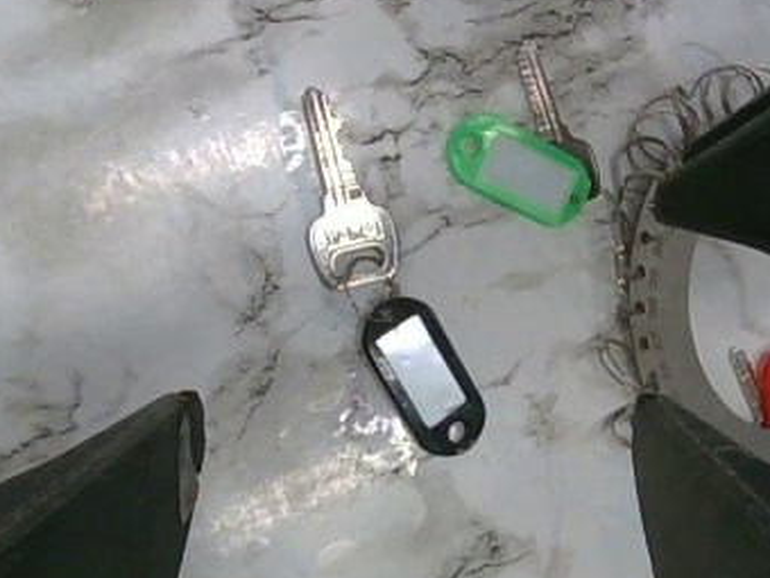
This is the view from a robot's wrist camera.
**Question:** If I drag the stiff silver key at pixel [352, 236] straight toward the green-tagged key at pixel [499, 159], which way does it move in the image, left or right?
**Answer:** Right

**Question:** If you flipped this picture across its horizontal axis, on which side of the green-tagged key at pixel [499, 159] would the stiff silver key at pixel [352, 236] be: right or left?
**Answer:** Left

